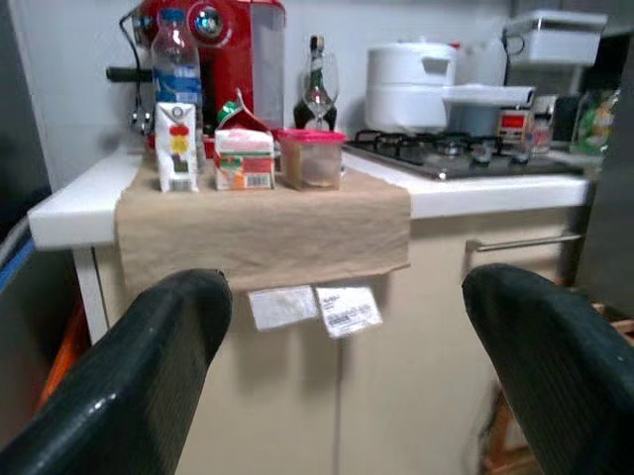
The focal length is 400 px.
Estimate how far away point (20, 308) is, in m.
0.42
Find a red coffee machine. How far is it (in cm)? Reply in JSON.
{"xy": [239, 34], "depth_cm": 65.8}
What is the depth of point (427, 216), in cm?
50.2
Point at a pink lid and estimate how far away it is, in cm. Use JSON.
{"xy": [282, 134], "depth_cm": 48.6}
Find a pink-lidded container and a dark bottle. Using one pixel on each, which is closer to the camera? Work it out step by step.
Pink-lidded container: pixel (311, 152), depth: about 45.0 cm
Dark bottle: pixel (304, 118), depth: about 84.7 cm
Comparison: 45.0 < 84.7
Closer to the camera: pink-lidded container
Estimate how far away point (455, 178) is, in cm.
57.1
